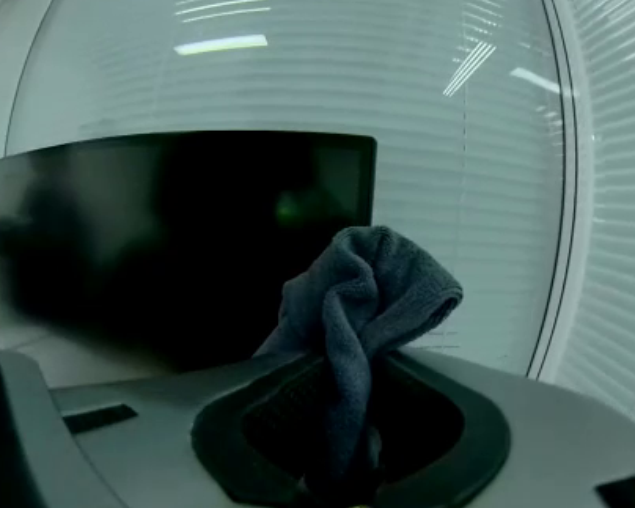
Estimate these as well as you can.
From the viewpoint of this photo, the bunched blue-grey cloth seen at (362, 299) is 98 millimetres away.
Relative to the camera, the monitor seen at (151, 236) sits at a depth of 132 millimetres.
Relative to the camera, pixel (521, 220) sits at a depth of 262 millimetres.
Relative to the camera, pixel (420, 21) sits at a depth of 221 millimetres.
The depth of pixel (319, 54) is 253 millimetres.
